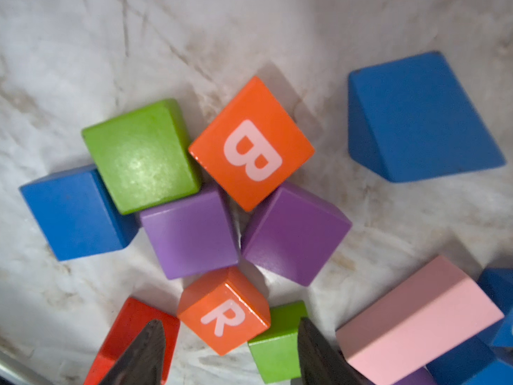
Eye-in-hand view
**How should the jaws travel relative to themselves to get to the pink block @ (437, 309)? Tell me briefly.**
Travel 8.3 centimetres right, 0.8 centimetres up and 0.3 centimetres forward.

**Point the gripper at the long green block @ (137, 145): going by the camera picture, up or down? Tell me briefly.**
Up, in its own frame.

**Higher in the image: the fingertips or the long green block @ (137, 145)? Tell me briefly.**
The long green block @ (137, 145) is higher in the image.

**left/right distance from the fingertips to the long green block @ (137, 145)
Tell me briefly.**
Roughly 2.9 centimetres left.

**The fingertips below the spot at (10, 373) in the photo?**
No.

